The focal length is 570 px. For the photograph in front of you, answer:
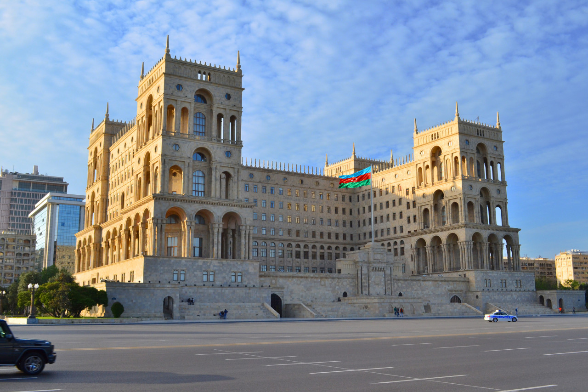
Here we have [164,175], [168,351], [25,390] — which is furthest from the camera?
[164,175]

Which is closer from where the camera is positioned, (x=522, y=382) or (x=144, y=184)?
(x=522, y=382)

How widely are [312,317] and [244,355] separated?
148 ft

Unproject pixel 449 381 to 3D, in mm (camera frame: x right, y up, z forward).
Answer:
(3985, -4770, 14703)

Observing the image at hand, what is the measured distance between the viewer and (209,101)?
7644 centimetres

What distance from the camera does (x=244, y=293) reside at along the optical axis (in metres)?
68.9

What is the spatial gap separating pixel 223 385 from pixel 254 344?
37.5 ft

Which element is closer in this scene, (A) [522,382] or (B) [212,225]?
(A) [522,382]

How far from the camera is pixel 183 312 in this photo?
6147 centimetres

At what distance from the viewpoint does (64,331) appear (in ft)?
124

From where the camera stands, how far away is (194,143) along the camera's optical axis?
73.2 meters

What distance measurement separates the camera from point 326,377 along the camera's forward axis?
50.2 feet

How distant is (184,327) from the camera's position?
43312 millimetres

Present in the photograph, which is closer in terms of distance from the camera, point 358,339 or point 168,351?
point 168,351

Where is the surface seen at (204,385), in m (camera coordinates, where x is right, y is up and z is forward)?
(-2.21, -4.65, 14.05)

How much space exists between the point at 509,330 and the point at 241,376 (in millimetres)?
25942

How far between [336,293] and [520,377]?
6248 cm

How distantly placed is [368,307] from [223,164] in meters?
26.2

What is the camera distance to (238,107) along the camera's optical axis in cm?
7700

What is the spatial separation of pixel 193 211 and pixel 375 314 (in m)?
26.1

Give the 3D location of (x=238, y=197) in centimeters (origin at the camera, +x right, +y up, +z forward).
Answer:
(-729, -18, 7475)

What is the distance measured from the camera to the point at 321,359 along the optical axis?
19.3m

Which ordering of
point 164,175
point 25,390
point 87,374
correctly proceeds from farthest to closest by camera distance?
point 164,175 → point 87,374 → point 25,390
